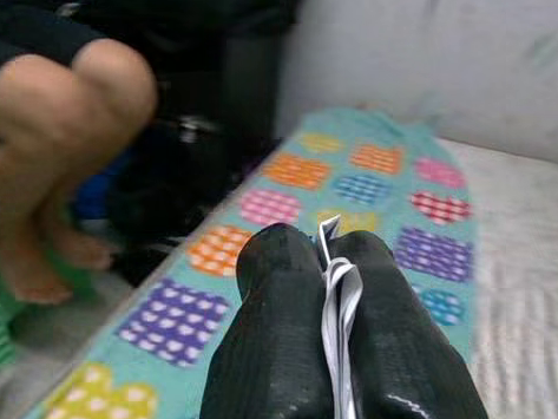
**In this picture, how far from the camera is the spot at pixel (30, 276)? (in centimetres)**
93 centimetres.

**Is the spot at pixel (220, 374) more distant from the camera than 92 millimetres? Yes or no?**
No.

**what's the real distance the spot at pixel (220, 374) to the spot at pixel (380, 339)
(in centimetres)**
2 centimetres.

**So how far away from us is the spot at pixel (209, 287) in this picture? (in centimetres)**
70 centimetres.

